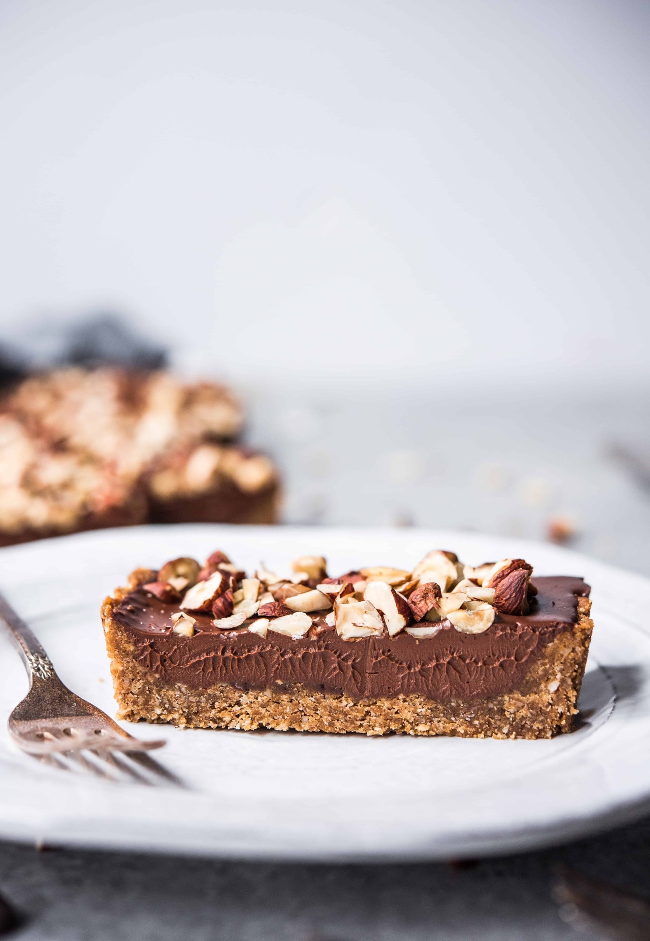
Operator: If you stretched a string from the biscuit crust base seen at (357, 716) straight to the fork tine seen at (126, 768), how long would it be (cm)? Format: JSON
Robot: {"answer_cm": 6.0}
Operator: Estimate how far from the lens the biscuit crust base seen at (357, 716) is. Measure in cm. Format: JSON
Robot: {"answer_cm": 31.1}
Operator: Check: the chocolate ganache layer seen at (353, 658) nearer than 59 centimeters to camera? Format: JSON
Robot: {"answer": true}
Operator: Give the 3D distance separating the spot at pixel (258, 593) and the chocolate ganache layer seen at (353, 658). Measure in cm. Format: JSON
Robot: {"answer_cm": 2.9}
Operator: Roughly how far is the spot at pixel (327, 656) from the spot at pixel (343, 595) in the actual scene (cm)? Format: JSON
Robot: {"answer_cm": 1.5}
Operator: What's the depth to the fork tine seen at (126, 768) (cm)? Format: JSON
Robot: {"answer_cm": 27.8}
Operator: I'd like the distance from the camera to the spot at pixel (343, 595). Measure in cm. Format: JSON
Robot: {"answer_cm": 31.2}
